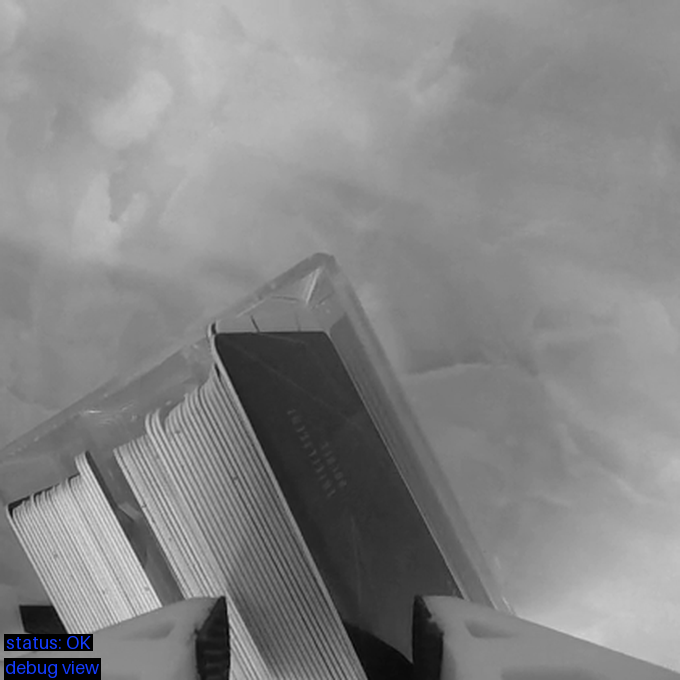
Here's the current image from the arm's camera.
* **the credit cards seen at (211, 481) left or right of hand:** Left.
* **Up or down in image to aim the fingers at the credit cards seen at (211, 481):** Up.
